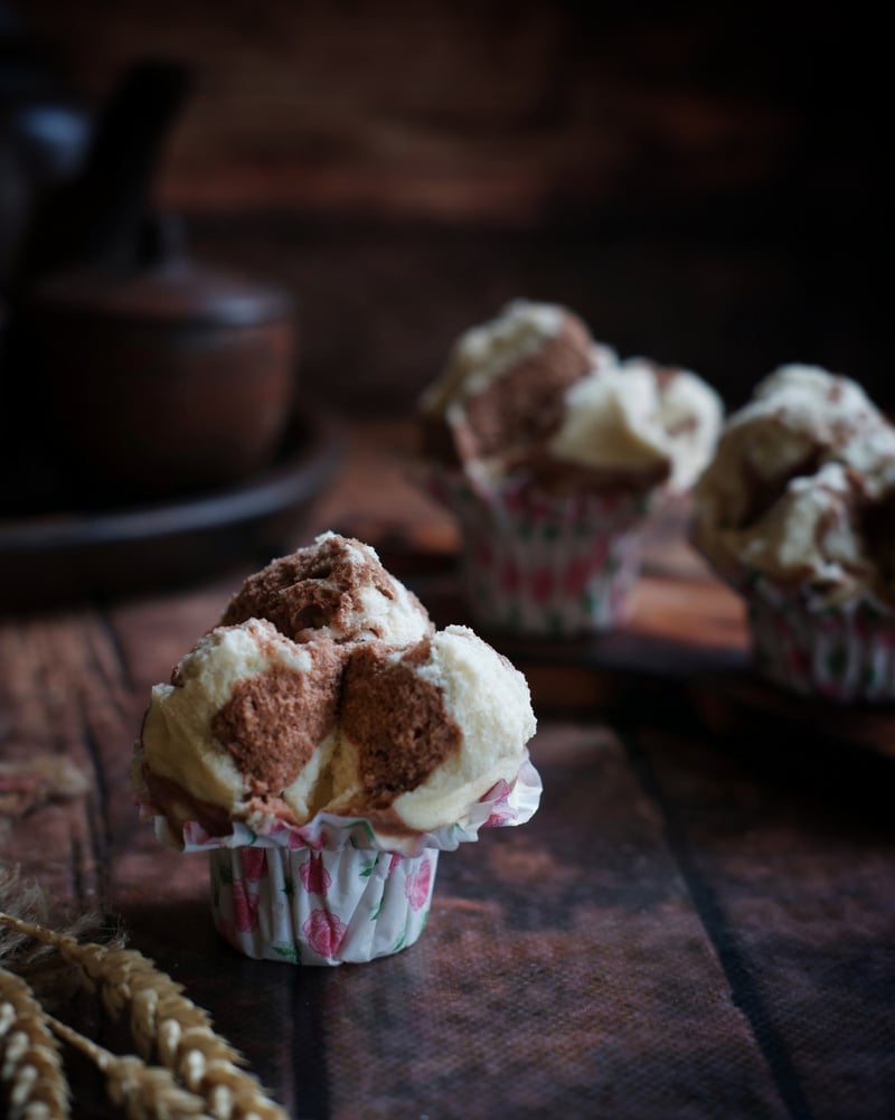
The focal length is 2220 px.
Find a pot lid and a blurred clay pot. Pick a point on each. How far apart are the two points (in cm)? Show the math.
Pot lid: at (163, 295), depth ≈ 62.3 cm
Blurred clay pot: at (163, 375), depth ≈ 62.1 cm
Offset across the image ≈ 2.2 cm
Depth offset = 62.3 - 62.1 = 0.2 cm
Distance = √(offset across the image² + depth offset²) = √(2.2² + 0.2²) = 2.2 cm
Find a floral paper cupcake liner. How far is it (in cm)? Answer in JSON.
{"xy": [336, 878], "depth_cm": 42.8}
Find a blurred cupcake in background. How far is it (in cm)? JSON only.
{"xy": [556, 464], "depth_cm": 55.9}
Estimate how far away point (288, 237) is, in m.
0.822
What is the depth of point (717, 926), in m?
0.458
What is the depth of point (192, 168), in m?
0.809
